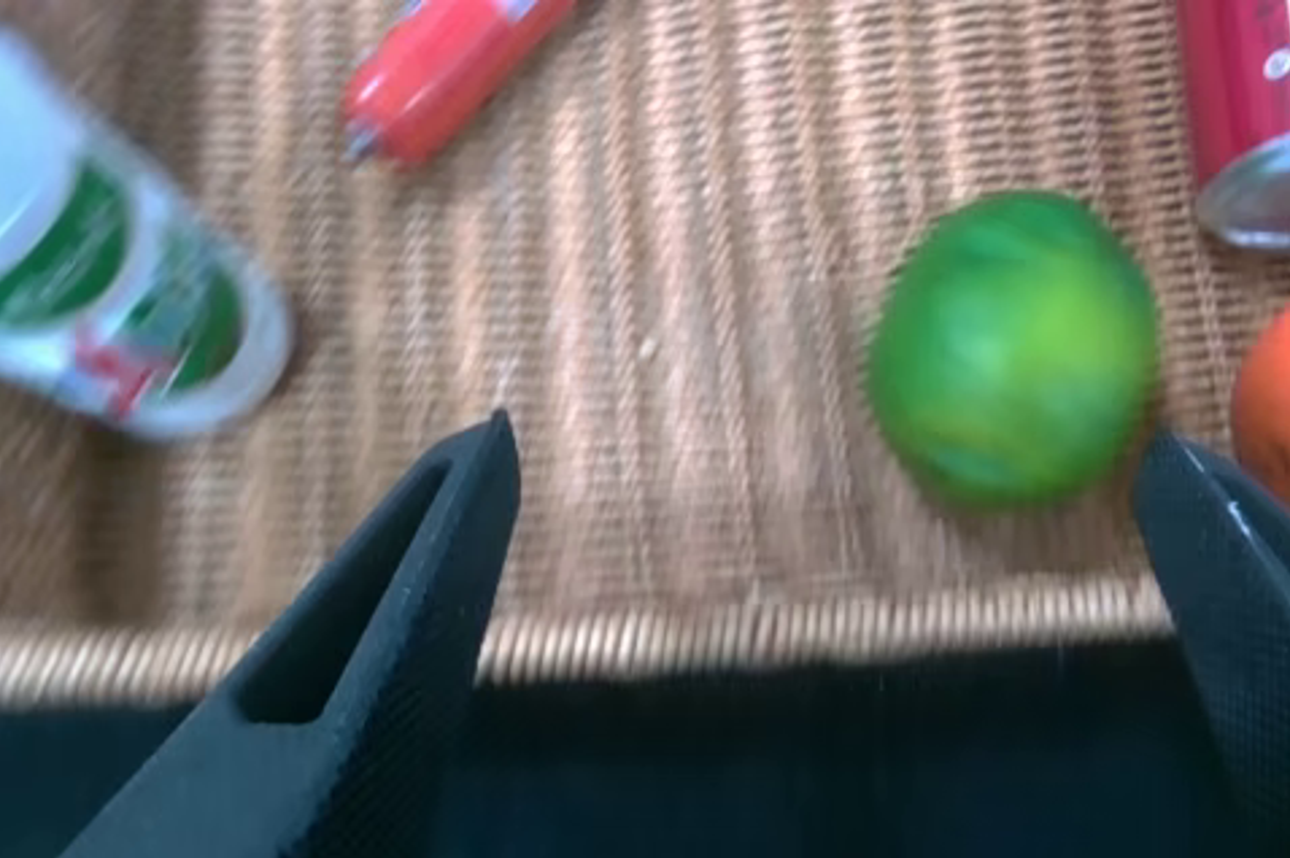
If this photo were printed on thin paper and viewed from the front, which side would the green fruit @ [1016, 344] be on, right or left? Right.
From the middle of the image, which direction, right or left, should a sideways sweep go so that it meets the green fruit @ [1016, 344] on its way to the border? Right.
